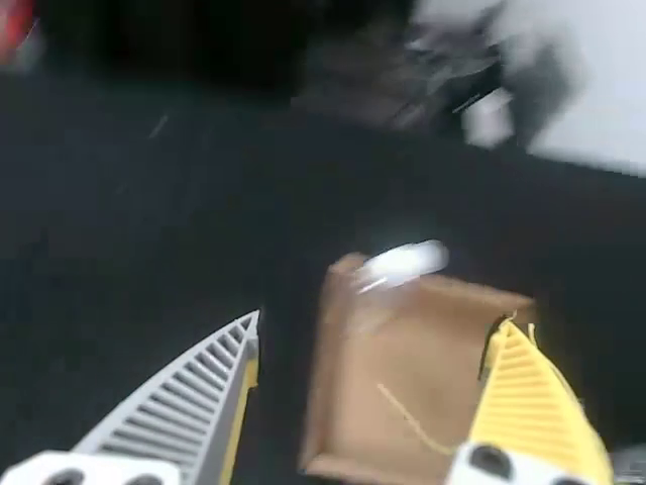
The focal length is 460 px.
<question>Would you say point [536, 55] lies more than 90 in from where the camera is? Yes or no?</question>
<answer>no</answer>
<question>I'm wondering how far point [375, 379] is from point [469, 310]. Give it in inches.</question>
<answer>4 in</answer>
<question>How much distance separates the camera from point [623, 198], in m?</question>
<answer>0.48 m</answer>
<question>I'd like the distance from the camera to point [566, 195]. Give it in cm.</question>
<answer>47 cm</answer>
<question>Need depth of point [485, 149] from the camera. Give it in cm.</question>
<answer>49 cm</answer>
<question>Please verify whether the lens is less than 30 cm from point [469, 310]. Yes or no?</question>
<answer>no</answer>
